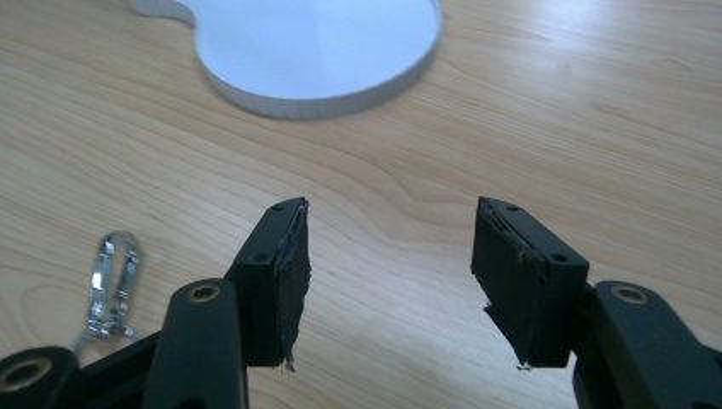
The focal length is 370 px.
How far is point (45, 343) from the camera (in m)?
0.159
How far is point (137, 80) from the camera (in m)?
0.249
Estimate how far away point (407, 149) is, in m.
0.208
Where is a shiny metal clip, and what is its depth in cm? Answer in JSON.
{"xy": [106, 324], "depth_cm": 15.4}
